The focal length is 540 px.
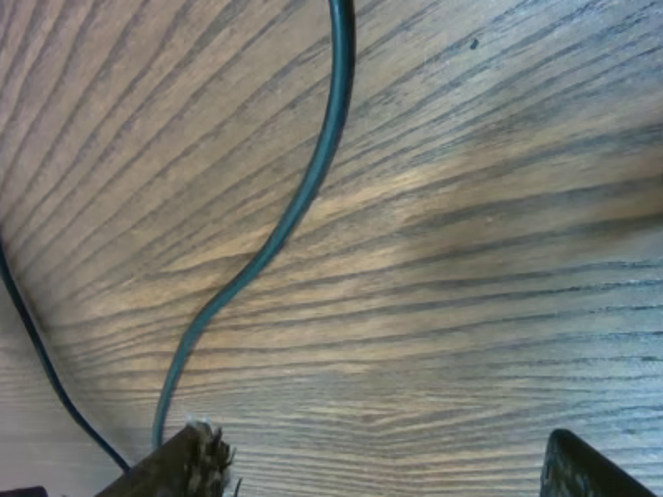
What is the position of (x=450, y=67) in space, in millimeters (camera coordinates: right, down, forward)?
(25, -38, 110)

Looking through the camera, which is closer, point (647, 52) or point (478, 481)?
point (647, 52)

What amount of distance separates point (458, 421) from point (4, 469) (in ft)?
1.70

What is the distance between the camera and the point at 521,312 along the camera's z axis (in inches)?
5.00

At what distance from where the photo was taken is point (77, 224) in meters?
0.23

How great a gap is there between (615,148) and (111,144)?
15.7 cm

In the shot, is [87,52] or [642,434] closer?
[642,434]

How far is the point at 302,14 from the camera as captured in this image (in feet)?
0.41

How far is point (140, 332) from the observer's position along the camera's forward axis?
242 mm

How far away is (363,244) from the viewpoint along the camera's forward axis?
0.479 ft

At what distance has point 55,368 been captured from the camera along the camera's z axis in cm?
32.3

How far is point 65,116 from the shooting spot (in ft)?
0.64

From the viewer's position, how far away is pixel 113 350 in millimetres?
267

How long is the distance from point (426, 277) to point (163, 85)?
94 millimetres

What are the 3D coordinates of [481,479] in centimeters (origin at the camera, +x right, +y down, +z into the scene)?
(4.7, 7.3, 16.4)

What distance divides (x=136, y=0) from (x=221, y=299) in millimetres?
95

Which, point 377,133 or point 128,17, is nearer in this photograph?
point 377,133

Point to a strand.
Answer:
[338, 128]
